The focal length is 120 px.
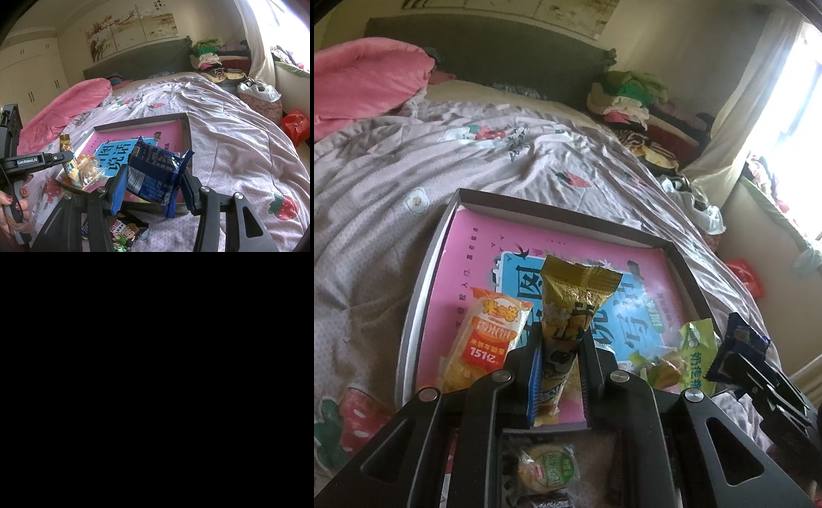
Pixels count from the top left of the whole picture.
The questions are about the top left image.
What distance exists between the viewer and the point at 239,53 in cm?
98.0

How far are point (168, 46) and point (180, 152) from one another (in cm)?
206.5

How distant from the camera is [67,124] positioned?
599 millimetres

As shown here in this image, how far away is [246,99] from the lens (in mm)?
921

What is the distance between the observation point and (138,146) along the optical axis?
0.115 metres

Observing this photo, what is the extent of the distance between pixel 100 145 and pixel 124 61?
82.16 inches

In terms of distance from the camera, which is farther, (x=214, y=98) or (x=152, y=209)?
(x=214, y=98)

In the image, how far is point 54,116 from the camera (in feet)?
1.876

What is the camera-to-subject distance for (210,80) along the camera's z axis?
1189 millimetres

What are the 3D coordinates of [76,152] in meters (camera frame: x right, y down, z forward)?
(-0.220, 0.047, 0.289)

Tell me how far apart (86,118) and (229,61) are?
1688 millimetres

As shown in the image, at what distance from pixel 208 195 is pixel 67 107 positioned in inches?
35.57

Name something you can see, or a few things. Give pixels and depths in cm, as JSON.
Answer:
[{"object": "grey headboard", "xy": [136, 62], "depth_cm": 180.6}, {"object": "pink duvet", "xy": [63, 114], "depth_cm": 60.9}, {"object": "dark blue snack packet", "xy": [155, 166], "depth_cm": 10.1}]

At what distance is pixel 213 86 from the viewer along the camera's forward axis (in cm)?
52.9

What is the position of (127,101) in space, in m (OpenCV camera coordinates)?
(-0.146, -0.194, 0.641)

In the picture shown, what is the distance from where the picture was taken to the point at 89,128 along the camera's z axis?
0.405 metres

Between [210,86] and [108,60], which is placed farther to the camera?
[108,60]

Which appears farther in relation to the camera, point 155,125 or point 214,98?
point 214,98
